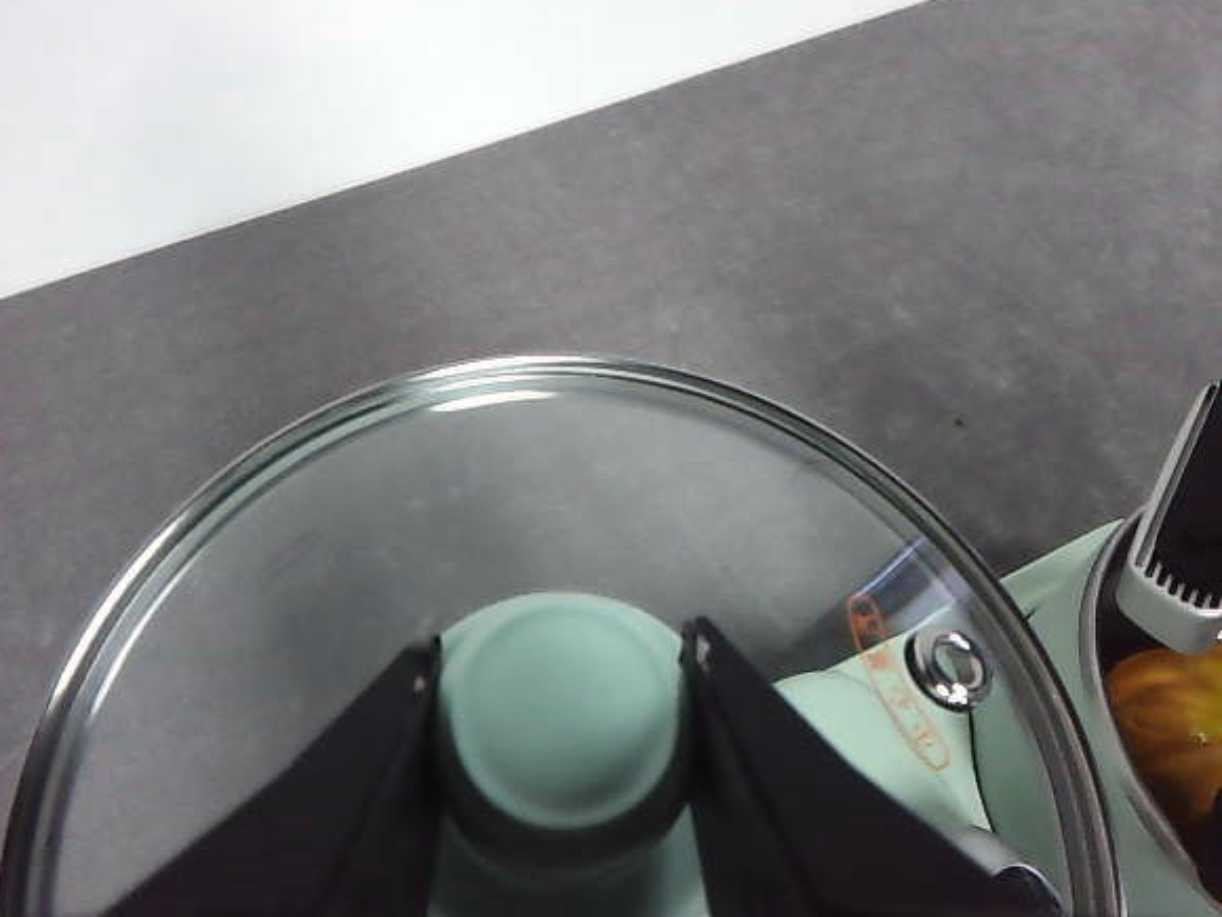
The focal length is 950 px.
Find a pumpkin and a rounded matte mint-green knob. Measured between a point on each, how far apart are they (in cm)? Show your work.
Pumpkin: pixel (1164, 690), depth ≈ 27.1 cm
Rounded matte mint-green knob: pixel (563, 728), depth ≈ 10.1 cm
Gap across the image ≈ 17.4 cm
Depth gap = 27.1 − 10.1 = 17.0 cm
Straight-line distance = √(gap across the image² + depth gap²) = √(17.4² + 17.0²) = 24.3 cm
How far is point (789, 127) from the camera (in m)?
0.600
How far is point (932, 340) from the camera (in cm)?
51.1
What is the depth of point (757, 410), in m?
0.173
